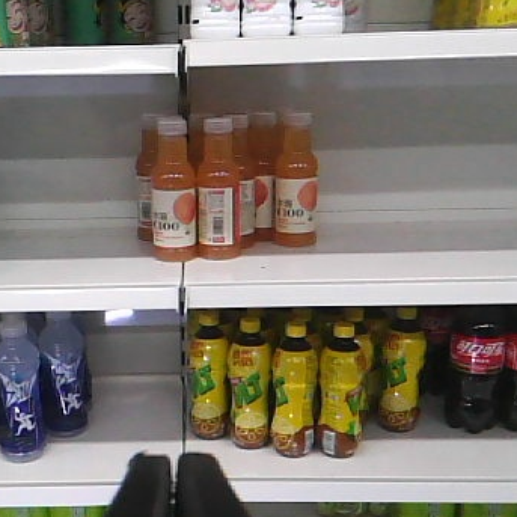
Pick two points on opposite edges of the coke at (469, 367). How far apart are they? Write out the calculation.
Real span ≈ 7.1 cm
Edge pixels: (450, 366), (499, 370)
Span in the image = √((499 - 450)² + (370 - 366)²) = 49 px
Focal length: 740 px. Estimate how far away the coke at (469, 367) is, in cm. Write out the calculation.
Depth = focal length · real span / span in the image = 740 · 7.1 / 49 = 107.2 cm
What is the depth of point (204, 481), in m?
0.105
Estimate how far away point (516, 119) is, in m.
1.222
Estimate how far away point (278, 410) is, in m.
1.109
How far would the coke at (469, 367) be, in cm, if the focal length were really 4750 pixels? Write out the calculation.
Depth = focal length · real span / span in the image = 4750 · 7.1 / 49 = 688.3 cm
